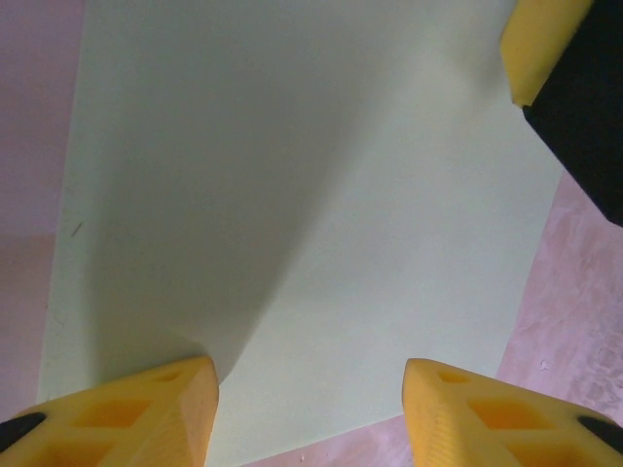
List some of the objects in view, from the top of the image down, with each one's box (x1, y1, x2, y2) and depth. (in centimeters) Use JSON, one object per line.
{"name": "white board", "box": [40, 0, 560, 467], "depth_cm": 9.8}
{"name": "yellow and black block", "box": [500, 0, 623, 226], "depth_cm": 8.6}

